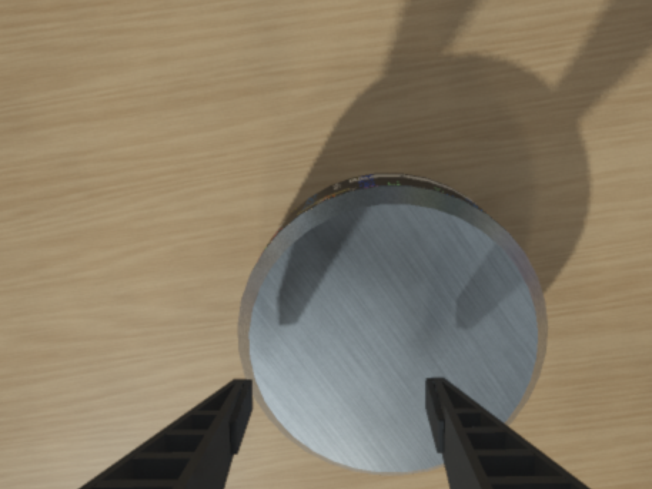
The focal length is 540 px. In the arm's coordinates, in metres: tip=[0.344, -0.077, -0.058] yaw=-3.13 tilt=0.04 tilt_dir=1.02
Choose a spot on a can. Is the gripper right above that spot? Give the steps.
Can: at (388, 320)
Spot straight below the gripper: (341, 366)
Offset right in the image ≈ 0.012 m
Offset up in the image ≈ 0.014 m
Image right, in the arm's axes = (cos(yaw), sin(yaw)) = (cos(-3.13), sin(-3.13)) = (-1.000, -0.012)
Image up, in the arm's axes = (-sin(yaw), cos(yaw)) = (0.012, -1.000)
Move = offset right * image right + offset up * image up = 0.012 * (-1.000, -0.012) + 0.014 * (0.012, -1.000) = (-0.012, -0.014) m
New position = tip + move = (0.344, -0.077) + (-0.012, -0.014) = (0.332, -0.091) m
Distance to move = sqrt((-0.012)^2 + (-0.014)^2) = 0.018 m
Lined up (within 0.02 m)? 0.018 < 0.02, so yes
